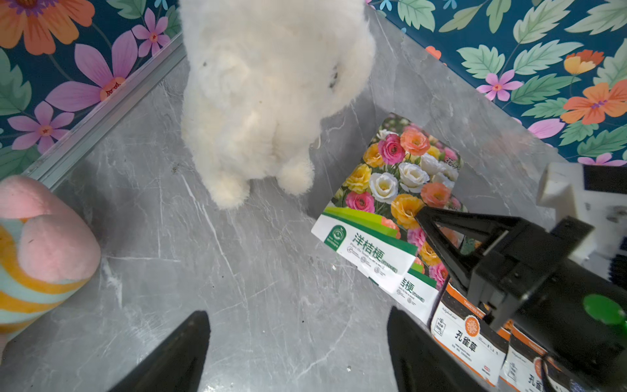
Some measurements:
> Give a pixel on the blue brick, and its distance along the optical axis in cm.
Not in the image
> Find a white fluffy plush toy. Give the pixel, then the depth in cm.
(264, 101), 11 cm
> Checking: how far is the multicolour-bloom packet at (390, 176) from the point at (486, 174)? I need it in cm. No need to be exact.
23 cm
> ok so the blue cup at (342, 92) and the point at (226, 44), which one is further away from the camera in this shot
No blue cup in view
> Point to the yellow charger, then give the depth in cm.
Not in the image
